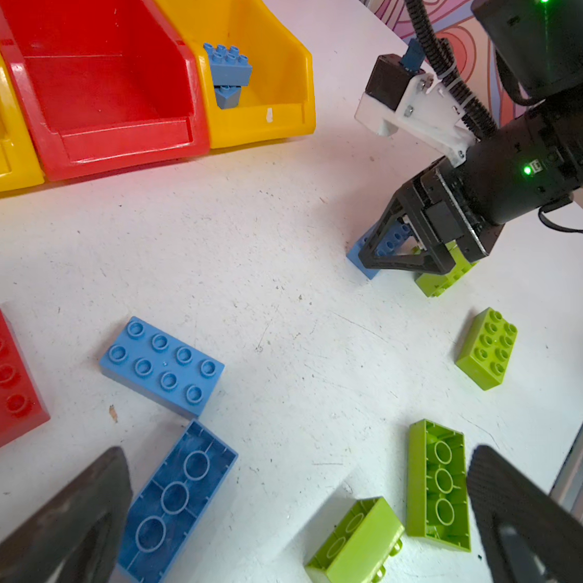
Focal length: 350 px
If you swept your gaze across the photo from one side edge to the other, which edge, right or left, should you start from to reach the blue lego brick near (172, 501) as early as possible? Left
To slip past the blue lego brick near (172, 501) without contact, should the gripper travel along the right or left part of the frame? Right
